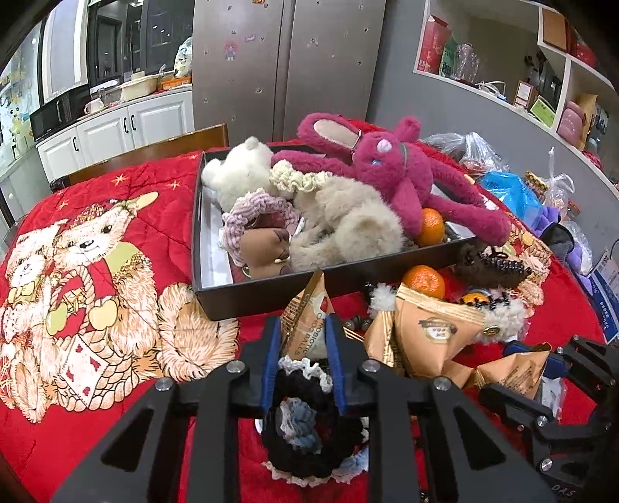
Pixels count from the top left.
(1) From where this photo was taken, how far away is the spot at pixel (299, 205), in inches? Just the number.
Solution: 7.9
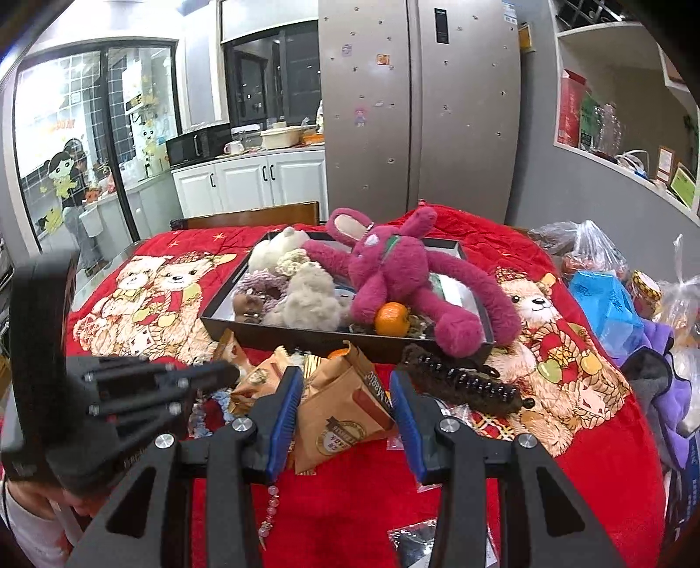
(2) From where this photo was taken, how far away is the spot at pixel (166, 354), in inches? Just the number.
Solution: 10.9
